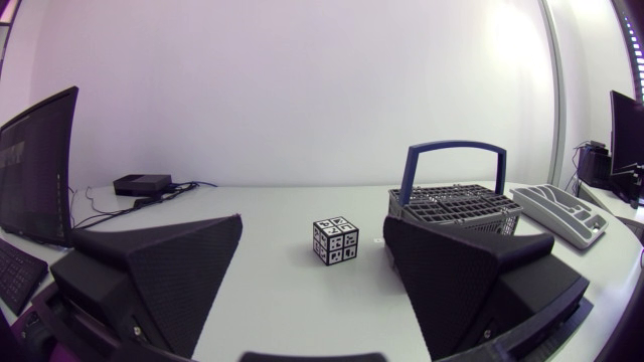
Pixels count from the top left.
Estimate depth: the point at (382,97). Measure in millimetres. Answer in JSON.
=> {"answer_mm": 753}
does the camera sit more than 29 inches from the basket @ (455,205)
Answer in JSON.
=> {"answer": false}
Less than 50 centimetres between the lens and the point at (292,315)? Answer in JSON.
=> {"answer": true}
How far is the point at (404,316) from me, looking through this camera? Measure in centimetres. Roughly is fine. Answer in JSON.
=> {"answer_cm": 24}
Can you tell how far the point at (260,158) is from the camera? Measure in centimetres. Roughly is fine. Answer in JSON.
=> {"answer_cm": 79}
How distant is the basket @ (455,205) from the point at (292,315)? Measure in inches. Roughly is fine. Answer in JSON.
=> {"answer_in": 11}
